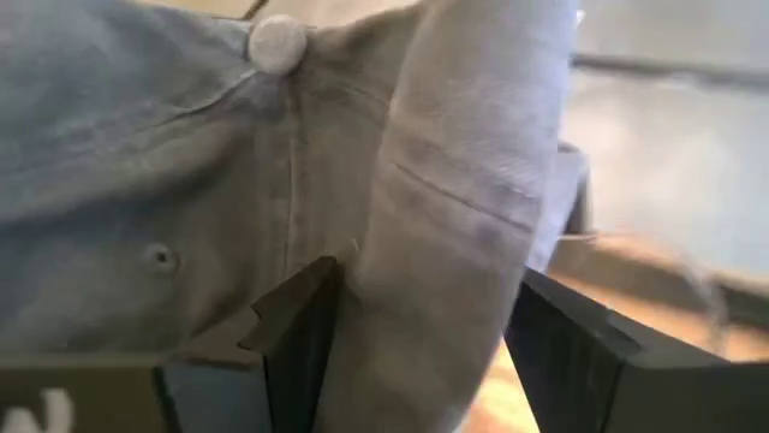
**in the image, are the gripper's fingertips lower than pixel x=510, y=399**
No.

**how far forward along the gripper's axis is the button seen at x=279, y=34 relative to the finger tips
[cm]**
6cm.

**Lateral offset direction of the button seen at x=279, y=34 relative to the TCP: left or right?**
Left.

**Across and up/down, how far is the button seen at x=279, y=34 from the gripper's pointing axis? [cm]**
Left: 5cm, up: 7cm.

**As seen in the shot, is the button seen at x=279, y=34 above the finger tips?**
Yes.

